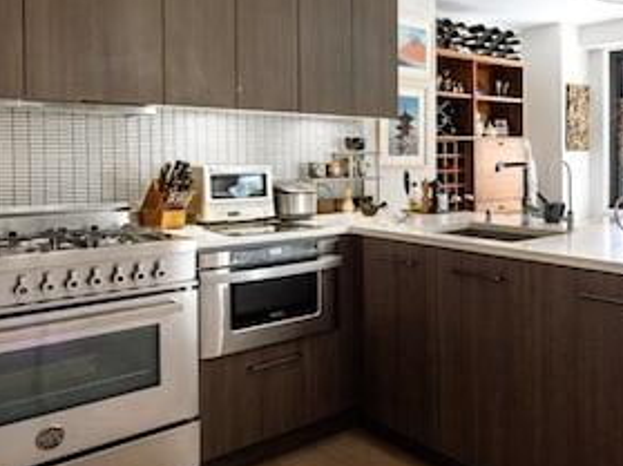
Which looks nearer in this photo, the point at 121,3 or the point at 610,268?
the point at 610,268

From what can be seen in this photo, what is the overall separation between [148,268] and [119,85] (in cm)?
74

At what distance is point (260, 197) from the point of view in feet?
9.86

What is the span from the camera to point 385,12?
10.5ft

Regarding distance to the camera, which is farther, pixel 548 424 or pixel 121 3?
pixel 121 3

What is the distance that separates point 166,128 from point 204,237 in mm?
739

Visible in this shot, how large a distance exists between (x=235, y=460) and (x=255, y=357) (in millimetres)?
396

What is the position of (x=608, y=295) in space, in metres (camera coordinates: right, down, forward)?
(0.84, 0.18, 1.67)

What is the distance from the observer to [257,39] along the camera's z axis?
2814 mm

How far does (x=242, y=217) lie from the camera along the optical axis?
2.94 metres

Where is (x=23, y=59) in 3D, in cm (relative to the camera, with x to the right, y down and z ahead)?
(-97, -62, 234)

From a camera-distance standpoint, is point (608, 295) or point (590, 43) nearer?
point (608, 295)

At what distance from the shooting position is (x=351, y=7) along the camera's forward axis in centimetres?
307

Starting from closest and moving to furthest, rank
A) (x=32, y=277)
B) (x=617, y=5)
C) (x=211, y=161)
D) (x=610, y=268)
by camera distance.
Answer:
(x=610, y=268) < (x=32, y=277) < (x=211, y=161) < (x=617, y=5)

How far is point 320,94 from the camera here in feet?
9.91

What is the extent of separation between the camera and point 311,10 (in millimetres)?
2945

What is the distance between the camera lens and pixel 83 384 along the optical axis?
2.23 metres

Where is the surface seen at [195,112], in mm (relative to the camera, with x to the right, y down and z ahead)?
(-517, -572, 3032)

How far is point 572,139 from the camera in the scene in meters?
5.21

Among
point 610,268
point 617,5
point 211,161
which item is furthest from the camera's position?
point 617,5

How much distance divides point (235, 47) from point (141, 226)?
856 millimetres

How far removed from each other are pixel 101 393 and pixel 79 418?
91 mm

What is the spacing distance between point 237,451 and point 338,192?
4.74ft
